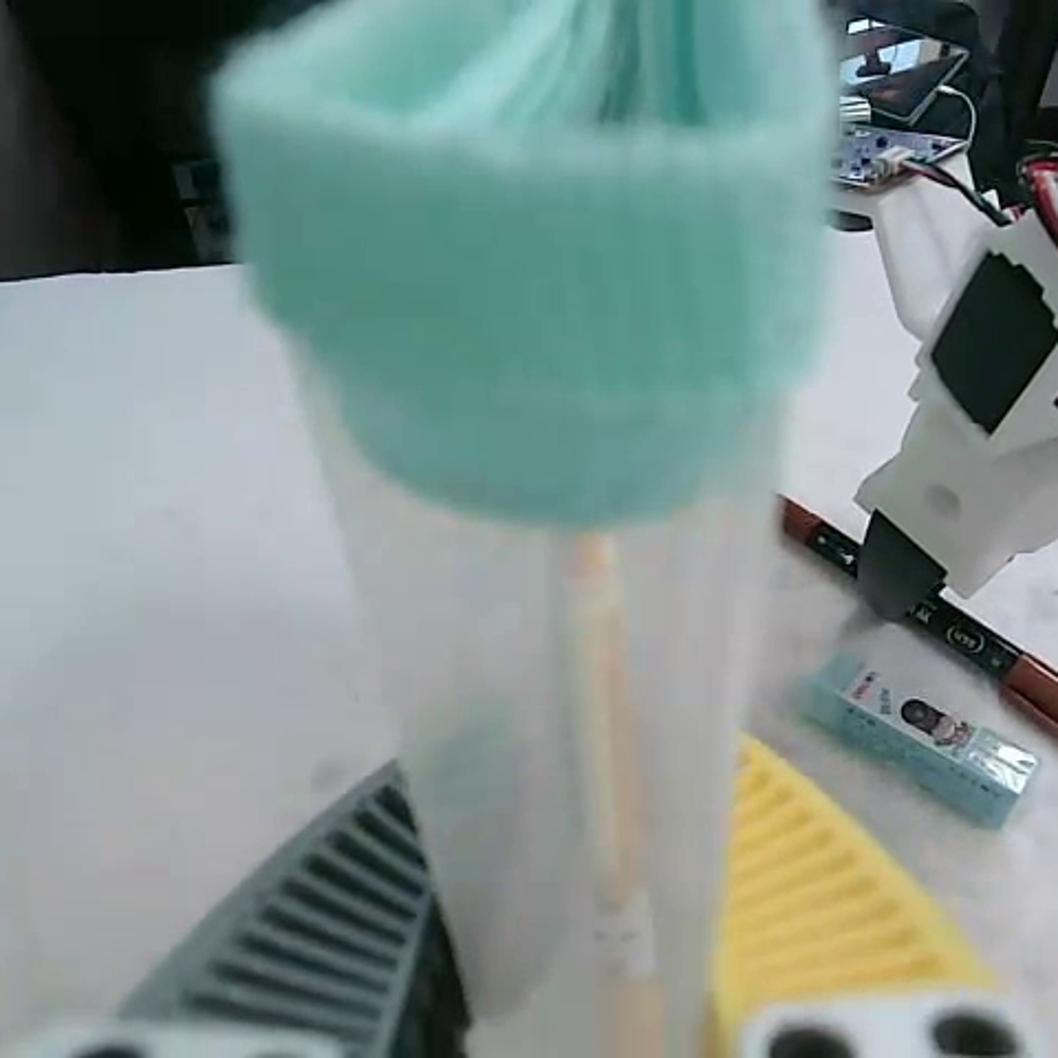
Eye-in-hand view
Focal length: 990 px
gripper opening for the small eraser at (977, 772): 20mm
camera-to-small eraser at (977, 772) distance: 263mm
